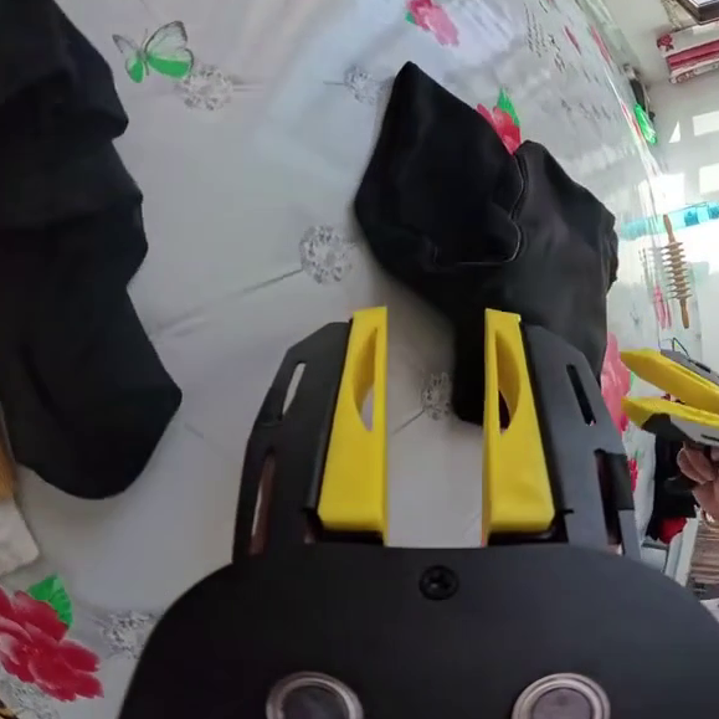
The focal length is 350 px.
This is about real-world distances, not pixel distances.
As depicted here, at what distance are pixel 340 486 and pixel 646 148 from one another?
150.5 cm

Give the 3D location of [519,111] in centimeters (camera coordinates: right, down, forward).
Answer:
(17.1, -28.6, 30.4)

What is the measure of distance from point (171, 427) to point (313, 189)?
134 millimetres

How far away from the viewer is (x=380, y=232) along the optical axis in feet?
0.622

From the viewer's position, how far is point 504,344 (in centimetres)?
9.7

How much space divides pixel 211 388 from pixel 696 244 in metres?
1.583

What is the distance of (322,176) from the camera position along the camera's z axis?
6.94 inches

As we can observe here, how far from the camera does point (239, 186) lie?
0.501ft

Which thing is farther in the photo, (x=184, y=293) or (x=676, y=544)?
(x=676, y=544)

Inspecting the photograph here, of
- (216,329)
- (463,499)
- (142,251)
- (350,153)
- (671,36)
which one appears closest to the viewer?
(142,251)

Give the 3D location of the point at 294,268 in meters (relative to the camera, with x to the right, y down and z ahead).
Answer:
(-0.033, -0.044, 0.169)

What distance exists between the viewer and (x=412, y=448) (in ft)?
0.677

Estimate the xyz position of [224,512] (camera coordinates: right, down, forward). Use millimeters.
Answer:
(-64, 69, 149)

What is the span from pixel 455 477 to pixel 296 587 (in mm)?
191

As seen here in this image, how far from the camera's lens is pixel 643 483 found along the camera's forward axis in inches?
19.62

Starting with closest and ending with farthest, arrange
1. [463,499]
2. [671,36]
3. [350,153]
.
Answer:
1. [350,153]
2. [463,499]
3. [671,36]

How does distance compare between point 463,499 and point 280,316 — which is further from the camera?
point 463,499

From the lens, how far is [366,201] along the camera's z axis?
0.188 m

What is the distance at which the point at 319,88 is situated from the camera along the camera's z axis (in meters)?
0.173

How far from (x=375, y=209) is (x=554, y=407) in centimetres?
15.6

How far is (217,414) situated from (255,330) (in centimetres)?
4.0

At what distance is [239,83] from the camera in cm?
14.7

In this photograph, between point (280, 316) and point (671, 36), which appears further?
point (671, 36)
